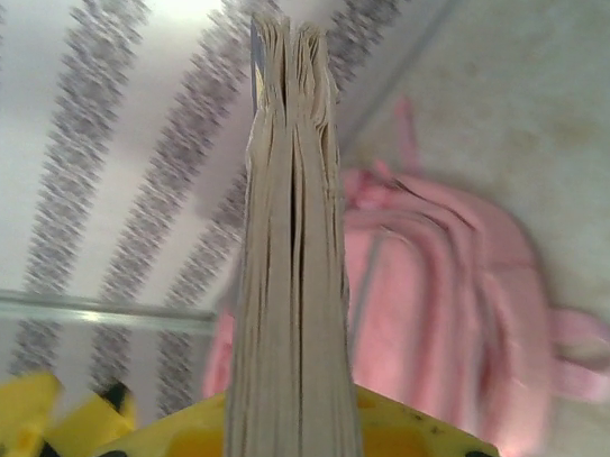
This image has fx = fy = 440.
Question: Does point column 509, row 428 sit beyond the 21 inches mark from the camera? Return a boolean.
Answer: false

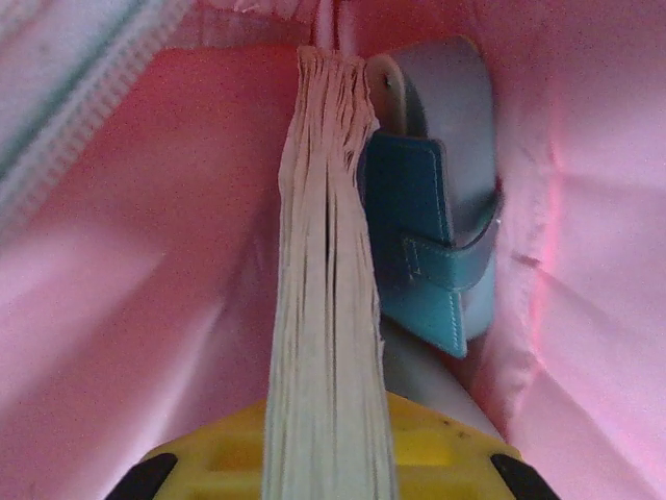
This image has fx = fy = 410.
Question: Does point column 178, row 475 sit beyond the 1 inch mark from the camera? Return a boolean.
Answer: true

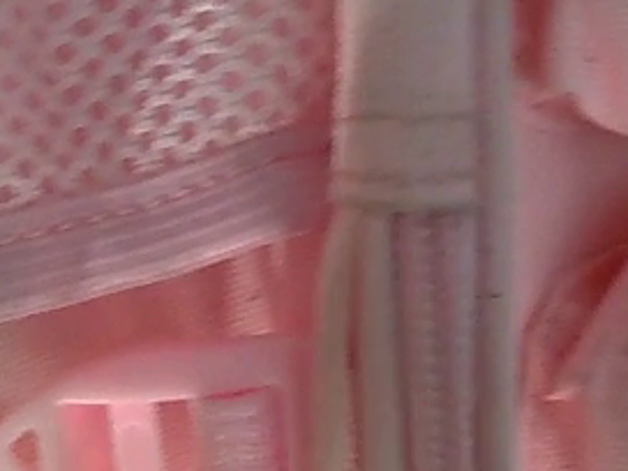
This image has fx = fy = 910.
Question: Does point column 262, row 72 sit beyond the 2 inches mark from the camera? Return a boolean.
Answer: true

